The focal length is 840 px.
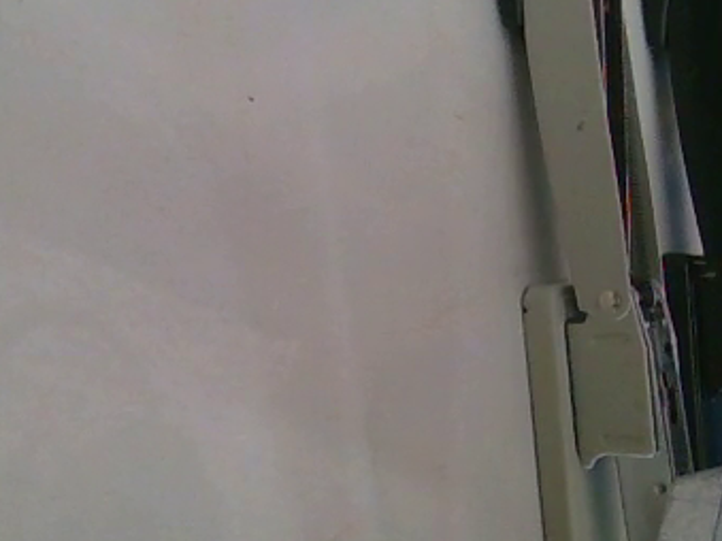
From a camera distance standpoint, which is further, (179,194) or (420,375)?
(420,375)

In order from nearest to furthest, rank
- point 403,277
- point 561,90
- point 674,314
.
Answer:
point 403,277 → point 561,90 → point 674,314

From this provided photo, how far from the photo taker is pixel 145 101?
0.16 meters

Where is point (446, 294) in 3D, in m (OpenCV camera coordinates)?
(0.021, 0.006, 0.216)

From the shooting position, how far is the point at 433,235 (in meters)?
0.21

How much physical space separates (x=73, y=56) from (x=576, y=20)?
0.466 ft

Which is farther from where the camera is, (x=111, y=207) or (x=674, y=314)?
(x=674, y=314)

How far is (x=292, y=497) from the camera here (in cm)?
17.2

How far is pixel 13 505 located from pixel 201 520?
38mm

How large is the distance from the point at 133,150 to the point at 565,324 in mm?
134

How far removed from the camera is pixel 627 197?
0.23m

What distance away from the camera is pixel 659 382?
230 mm

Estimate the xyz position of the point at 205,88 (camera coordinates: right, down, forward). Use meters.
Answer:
(-0.031, -0.036, 0.167)

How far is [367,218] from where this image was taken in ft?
0.65

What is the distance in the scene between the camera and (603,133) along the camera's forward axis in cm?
22.9

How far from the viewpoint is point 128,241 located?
0.492 feet

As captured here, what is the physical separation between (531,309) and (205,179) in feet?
0.36
